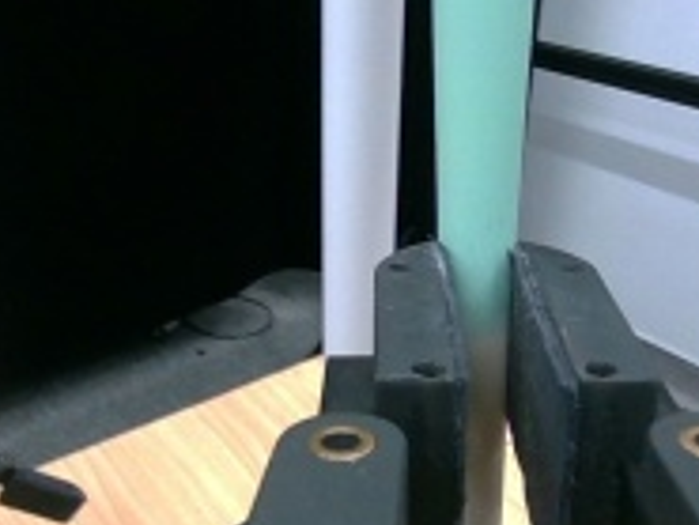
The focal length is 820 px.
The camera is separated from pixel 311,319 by 1.94 meters.
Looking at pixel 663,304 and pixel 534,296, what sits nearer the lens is pixel 534,296.
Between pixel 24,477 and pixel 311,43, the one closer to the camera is pixel 24,477.
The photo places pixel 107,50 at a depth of 1.49 meters.
